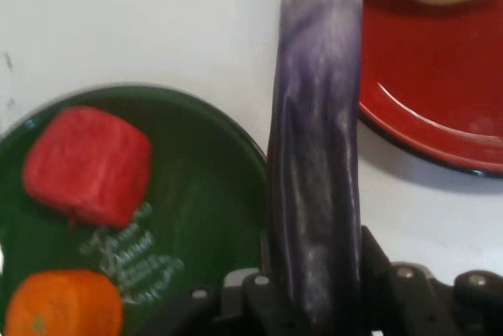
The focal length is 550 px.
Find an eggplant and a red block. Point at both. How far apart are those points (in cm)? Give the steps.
Eggplant: at (312, 247), depth ≈ 15.7 cm
Red block: at (87, 167), depth ≈ 31.5 cm
Offset across the image ≈ 10.3 cm
Depth offset = 31.5 - 15.7 = 15.8 cm
Distance = sqrt(offset across the image^2 + depth offset^2) = sqrt(10.3^2 + 15.8^2) = 18.9 cm
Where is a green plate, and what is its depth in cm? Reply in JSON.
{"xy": [197, 227], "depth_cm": 35.5}
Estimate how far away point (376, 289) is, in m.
0.14
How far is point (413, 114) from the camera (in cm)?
34.7
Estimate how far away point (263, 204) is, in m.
0.34
